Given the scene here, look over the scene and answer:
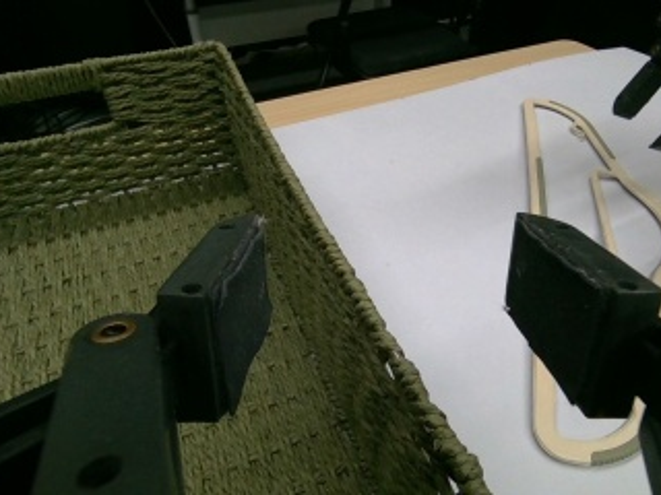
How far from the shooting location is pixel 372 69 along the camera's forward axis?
1.12 metres

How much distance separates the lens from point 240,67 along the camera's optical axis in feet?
7.00

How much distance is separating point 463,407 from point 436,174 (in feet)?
0.76

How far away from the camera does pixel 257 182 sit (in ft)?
1.04

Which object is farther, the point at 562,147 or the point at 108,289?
the point at 562,147

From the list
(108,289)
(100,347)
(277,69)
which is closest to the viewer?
(100,347)

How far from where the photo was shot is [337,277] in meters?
0.18

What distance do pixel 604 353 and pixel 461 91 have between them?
1.716 ft

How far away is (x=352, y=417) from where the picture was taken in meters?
0.23

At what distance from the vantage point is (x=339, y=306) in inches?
7.32

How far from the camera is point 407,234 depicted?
361mm

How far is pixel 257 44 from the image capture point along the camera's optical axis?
212.8 centimetres

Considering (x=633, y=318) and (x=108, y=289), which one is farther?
(x=108, y=289)

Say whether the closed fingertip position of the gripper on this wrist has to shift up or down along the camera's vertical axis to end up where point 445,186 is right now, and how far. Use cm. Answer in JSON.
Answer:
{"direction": "up", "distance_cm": 5.1}

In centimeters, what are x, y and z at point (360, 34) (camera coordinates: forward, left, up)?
(124.1, -8.5, 59.5)

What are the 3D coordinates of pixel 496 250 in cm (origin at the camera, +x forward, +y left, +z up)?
(34.6, -13.2, -0.2)

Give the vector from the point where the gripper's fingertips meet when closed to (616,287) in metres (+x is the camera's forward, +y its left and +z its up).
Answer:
(-0.036, -0.035, -0.011)

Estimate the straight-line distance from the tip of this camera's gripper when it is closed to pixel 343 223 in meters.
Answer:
0.27

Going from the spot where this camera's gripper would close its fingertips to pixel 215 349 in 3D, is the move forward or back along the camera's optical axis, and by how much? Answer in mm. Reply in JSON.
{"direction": "back", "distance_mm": 31}

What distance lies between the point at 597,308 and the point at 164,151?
376 mm

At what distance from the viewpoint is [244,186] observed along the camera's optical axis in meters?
0.40

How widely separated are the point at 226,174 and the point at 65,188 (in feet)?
0.42

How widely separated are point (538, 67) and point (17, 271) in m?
0.62

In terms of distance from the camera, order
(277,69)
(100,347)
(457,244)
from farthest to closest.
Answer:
(277,69)
(457,244)
(100,347)

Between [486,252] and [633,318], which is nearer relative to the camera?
[633,318]

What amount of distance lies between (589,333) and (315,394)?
205 millimetres

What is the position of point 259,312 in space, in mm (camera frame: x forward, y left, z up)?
(98, 15, -14)
